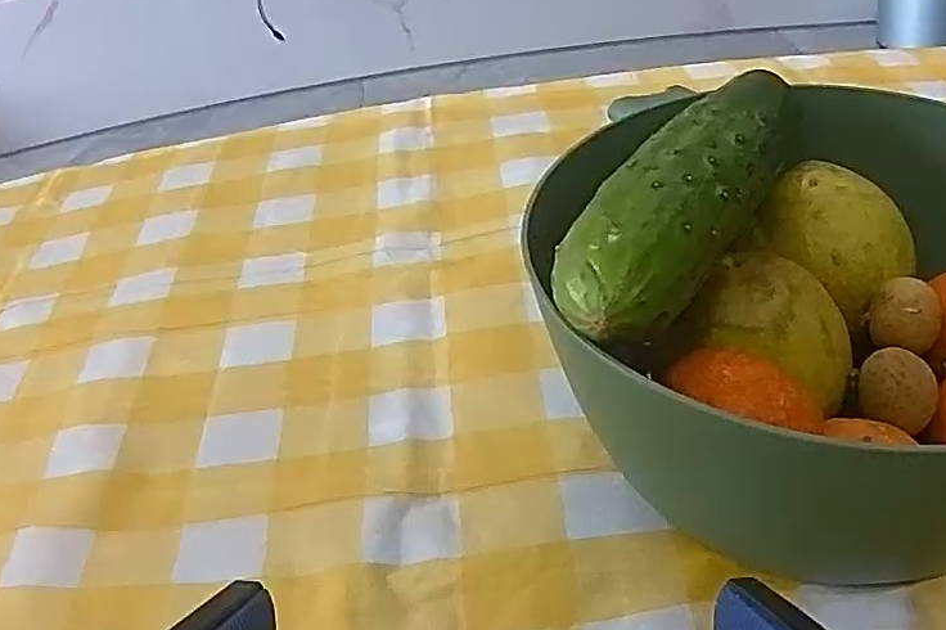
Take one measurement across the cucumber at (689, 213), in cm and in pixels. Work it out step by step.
True size ≈ 3.7 cm
Edge pixels: (623, 161), (732, 247)
Size in the image = √((732 - 623)² + (247 - 161)²) = 139 px
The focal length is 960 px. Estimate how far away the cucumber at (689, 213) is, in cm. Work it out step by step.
Distance = focal length × true size / size in the image = 960 × 3.7 / 139 = 25.6 cm
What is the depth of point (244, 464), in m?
0.325
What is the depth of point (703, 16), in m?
1.668
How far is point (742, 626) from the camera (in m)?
0.130
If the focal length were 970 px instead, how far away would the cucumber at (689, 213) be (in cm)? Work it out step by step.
Distance = focal length × true size / size in the image = 970 × 3.7 / 139 = 25.8 cm
